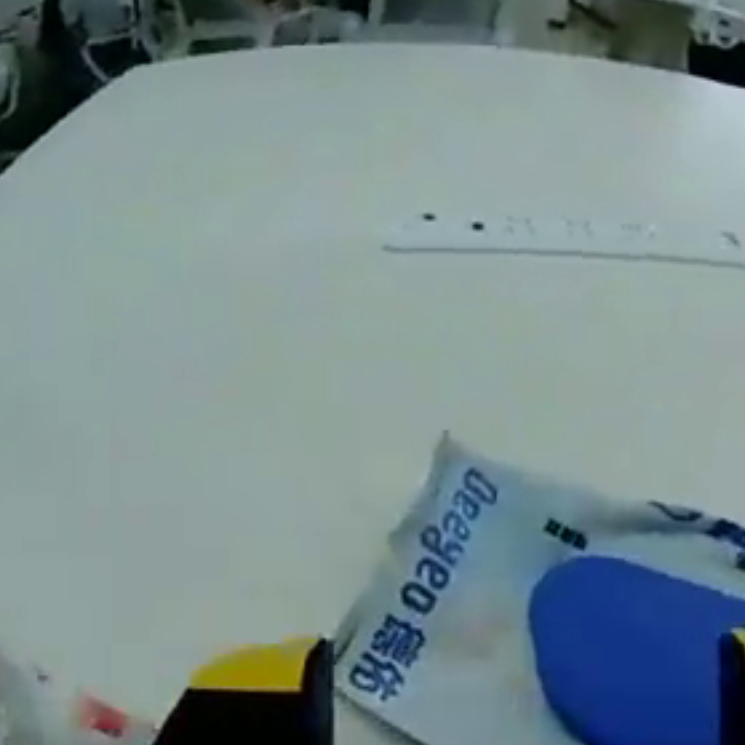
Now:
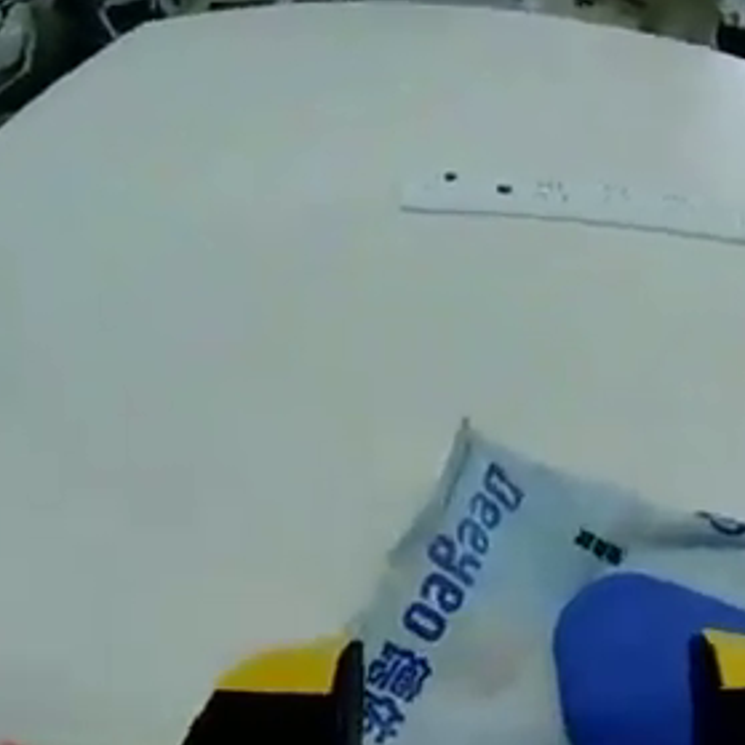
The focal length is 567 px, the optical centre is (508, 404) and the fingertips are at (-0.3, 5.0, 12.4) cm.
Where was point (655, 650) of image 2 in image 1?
[618, 619]
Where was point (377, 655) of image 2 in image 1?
[380, 627]
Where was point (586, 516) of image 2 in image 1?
[552, 508]
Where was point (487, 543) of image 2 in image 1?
[468, 532]
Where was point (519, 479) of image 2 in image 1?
[494, 479]
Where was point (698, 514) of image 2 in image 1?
[650, 503]
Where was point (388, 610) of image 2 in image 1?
[386, 588]
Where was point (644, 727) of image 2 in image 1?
[611, 684]
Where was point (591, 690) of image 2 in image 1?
[564, 654]
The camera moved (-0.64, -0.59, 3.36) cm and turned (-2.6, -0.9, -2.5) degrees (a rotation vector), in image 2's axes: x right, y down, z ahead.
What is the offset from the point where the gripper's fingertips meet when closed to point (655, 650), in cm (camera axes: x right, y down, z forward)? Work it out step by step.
Same point in image 1: (618, 619)
Lens distortion: too large to triangulate
Depth by eye ≈ 15.5 cm
Right of the camera ≈ 4.4 cm
Down from the camera ≈ 7.4 cm
Offset = (right, down, depth) - fingertips = (4.4, 7.4, 15.5) - (-0.3, 5.0, 12.4) = (4.7, 2.4, 3.1) cm
Between the fingers? no
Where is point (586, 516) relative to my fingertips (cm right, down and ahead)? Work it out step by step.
Same point in image 1: (552, 508)
Lens distortion: small
Without the rotation = (552, 508) rotated by (2.6, 0.9, 2.5) degrees = (557, 484)
Disparity in y = 484 - 516 = -32 px
Pixels from centre = 484 - 404 = 80 px
Depth = (focal length × move down - pixels from centre × move ahead) / disparity = (567 × (-0.59) - 80 × 3.36) / (-32) = (-334.53 - 268.8) / (-32) = -603.33 / (-32) = 18.9 cm
Right of the camera = (x - centre x) × depth / focal length = (586 - 508) × 18.9 / 567 = 2.6 cm
Down from the camera = (y - centre y) × depth / focal length = (516 - 404) × 18.9 / 567 = 3.7 cm
Offset = (right, down, depth) - fingertips = (2.6, 3.7, 18.9) - (-0.3, 5.0, 12.4) = (2.9, -1.3, 6.5) cm
Between the fingers? no
